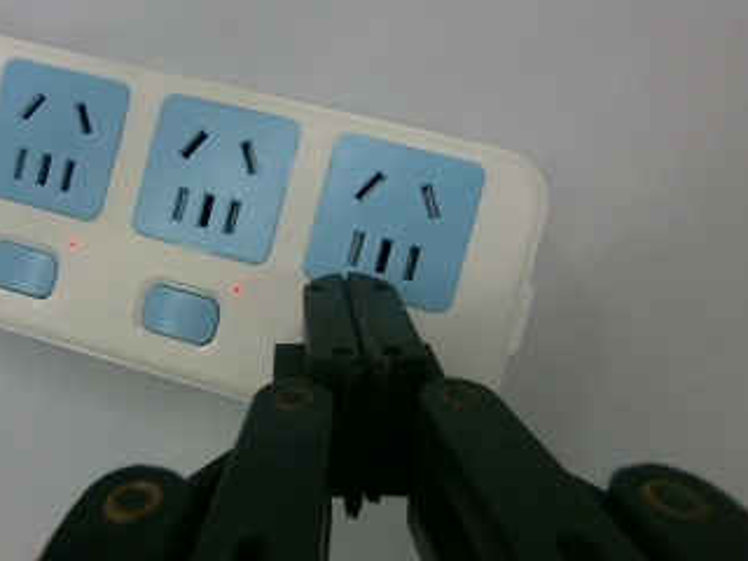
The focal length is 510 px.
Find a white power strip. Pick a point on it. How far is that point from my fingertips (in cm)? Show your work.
Where the fingertips would meet: pixel (347, 314), depth: about 11.4 cm
White power strip: pixel (108, 204), depth: about 12.2 cm
Ahead = object depth - fingertip depth = 12.2 - 11.4 = 0.8 cm
Right of the fingertips: about -5.7 cm
Down from the fingertips: about -2.6 cm
Straight-line distance = sqrt(ahead^2 + right^2 + down^2) = sqrt(0.8^2 + (-5.7)^2 + (-2.6)^2) = 6.3 cm
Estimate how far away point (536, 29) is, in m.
0.141
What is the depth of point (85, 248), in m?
0.123
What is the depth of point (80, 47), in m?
0.155
